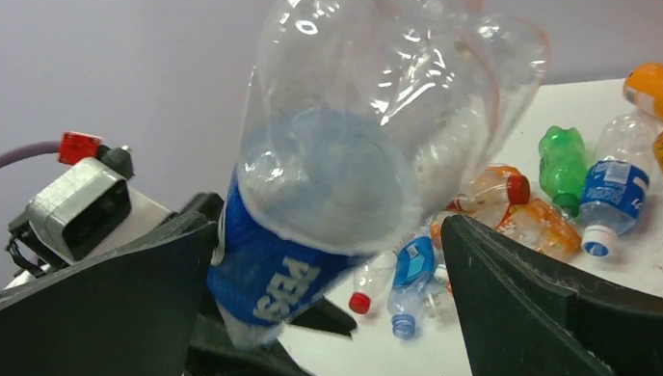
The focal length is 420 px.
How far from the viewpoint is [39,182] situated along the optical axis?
0.632 meters

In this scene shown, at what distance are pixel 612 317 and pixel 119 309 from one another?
89mm

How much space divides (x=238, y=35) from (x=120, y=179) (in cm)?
58.4

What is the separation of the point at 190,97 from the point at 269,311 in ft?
2.087

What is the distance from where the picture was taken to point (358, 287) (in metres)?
0.656

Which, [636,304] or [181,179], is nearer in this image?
[636,304]

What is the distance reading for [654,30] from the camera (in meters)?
0.609

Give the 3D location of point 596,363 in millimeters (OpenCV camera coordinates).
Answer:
(41, 27, 65)

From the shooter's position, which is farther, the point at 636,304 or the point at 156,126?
the point at 156,126

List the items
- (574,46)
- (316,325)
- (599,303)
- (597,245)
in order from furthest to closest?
(574,46), (597,245), (316,325), (599,303)

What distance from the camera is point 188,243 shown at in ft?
0.414

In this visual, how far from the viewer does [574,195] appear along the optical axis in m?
0.525

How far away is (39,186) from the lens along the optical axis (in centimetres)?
63.2

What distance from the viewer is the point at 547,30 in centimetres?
73.3

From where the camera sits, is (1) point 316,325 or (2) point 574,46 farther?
(2) point 574,46

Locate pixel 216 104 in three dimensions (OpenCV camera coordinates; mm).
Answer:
(-205, -149, 741)

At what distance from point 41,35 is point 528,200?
2.421 feet

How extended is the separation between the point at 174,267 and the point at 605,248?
1.563 feet

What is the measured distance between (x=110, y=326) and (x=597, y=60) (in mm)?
842

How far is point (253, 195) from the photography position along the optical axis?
0.123 meters

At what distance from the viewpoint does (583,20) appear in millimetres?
674

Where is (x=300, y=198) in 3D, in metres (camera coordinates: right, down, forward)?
(-0.009, 0.003, 0.119)

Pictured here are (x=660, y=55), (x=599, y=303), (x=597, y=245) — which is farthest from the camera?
(x=660, y=55)
